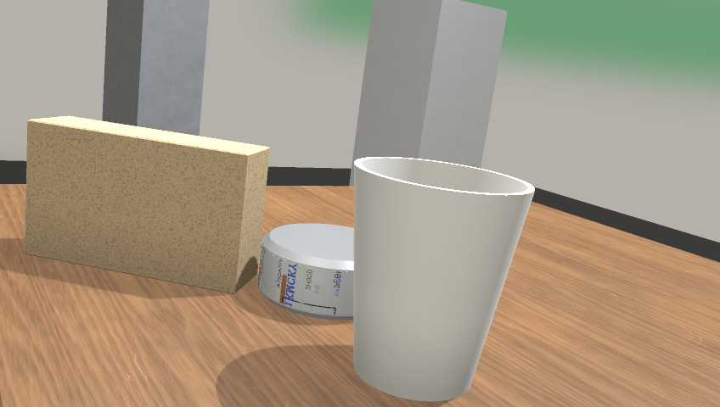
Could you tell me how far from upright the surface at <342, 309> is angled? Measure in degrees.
0
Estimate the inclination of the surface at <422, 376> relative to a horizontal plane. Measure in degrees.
83
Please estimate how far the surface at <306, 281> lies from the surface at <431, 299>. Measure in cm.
10
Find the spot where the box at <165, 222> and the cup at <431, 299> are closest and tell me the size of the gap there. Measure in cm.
8
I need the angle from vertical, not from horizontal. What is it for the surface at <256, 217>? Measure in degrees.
0
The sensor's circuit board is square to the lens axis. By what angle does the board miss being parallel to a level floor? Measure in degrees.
78
